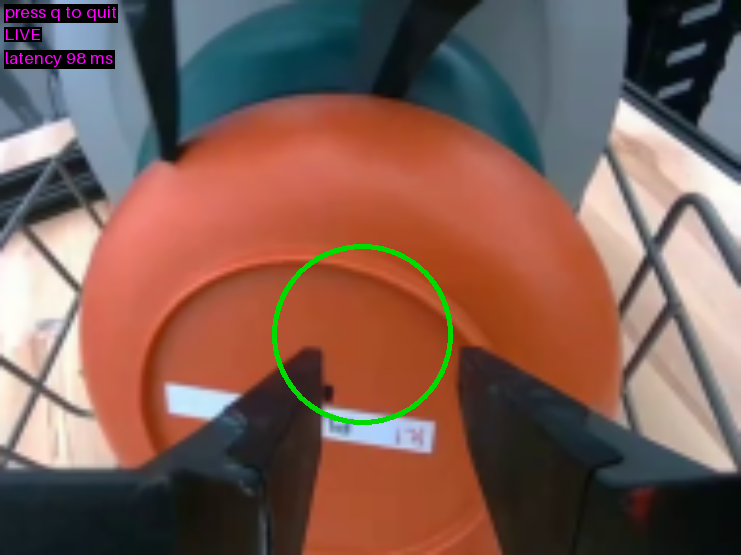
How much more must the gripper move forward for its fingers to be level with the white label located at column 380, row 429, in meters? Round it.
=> 0.03 m
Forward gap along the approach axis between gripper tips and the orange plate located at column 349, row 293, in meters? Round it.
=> 0.03 m
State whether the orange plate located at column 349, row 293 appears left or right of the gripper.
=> left
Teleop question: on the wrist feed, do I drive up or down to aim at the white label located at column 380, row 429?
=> down
